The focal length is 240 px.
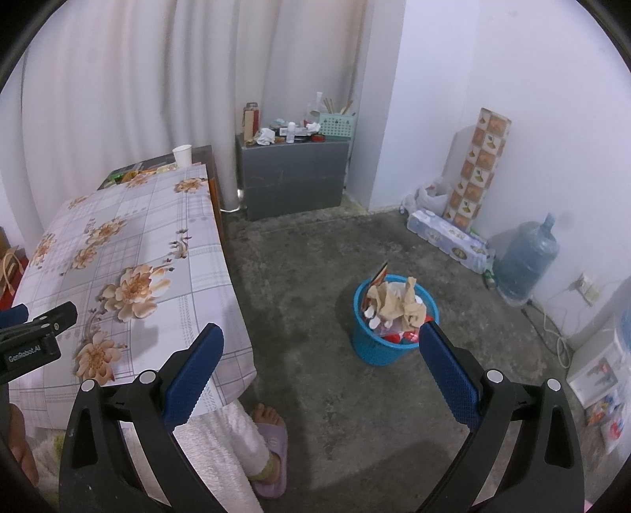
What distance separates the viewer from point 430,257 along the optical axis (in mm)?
1183

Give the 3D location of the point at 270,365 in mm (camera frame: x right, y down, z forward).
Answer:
(-145, 290, 676)

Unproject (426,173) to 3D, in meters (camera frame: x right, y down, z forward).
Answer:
(0.702, -0.611, 1.405)

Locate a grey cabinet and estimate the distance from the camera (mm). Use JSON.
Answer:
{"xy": [292, 178], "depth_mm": 1143}

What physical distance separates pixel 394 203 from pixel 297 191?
2.121 ft

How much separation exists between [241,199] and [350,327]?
88.9cm

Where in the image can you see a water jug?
[527, 263]

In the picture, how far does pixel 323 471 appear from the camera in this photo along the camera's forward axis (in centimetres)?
45.9

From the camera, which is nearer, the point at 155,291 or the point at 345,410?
the point at 155,291

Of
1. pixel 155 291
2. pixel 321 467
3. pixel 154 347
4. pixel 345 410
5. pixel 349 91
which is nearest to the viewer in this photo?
pixel 154 347

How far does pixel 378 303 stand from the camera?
48.3 cm

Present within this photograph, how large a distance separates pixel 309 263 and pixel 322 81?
104.4cm

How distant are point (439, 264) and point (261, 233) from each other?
90.8 centimetres

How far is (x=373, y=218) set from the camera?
138.9 cm

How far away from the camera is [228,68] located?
746mm

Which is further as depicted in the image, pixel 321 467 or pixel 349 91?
pixel 349 91

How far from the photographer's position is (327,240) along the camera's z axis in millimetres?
1163

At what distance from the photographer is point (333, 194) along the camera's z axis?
133.5 centimetres

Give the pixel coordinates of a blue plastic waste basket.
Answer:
[379, 347]

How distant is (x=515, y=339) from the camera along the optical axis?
82.6 cm
